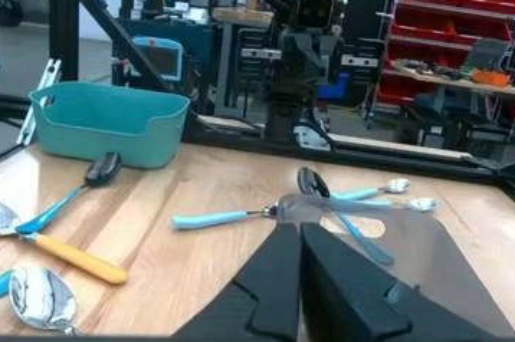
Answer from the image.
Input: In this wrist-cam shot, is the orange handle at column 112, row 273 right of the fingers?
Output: No
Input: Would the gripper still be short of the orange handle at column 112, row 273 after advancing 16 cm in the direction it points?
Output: Yes
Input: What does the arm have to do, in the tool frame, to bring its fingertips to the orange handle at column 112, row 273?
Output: Left 12.8 cm, down 17.0 cm and forward 23.7 cm
